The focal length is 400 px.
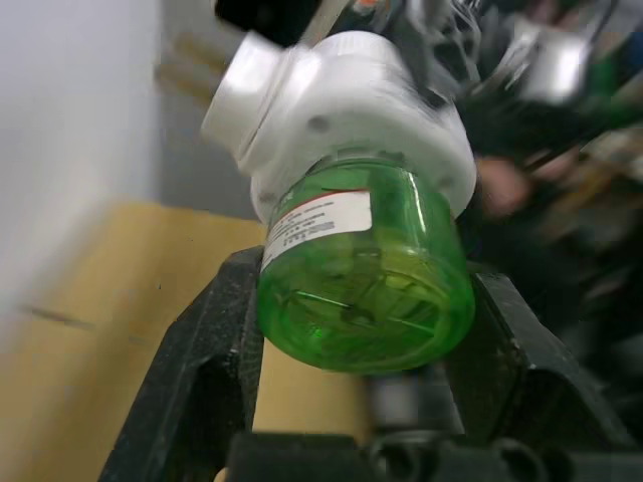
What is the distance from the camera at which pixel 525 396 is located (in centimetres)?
6.1

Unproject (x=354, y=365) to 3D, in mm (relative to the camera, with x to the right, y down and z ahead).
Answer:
(7, 26, 81)

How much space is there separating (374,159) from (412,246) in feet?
0.09

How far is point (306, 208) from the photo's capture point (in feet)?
0.25

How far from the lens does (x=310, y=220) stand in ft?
0.24

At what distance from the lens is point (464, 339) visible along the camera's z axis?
0.07 meters

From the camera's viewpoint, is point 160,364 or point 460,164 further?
point 460,164

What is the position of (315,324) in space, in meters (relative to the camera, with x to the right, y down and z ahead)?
(-0.001, 0.016, 0.073)

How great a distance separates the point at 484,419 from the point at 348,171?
0.05 meters

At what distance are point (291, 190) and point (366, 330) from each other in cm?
3.2

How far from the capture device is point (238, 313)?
0.07 metres

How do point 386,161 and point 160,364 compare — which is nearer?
point 160,364

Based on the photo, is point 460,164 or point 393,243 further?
point 460,164

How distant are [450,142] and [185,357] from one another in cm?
7.5

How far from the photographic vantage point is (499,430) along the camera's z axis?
0.06 m

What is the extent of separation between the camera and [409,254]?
0.214 feet

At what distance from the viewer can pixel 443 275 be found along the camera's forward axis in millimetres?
67

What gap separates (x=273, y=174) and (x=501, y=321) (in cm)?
6.0

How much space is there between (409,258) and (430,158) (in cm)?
3.8

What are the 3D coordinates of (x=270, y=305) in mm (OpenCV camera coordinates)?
(-9, 12, 71)

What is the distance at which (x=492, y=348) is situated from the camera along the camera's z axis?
66mm
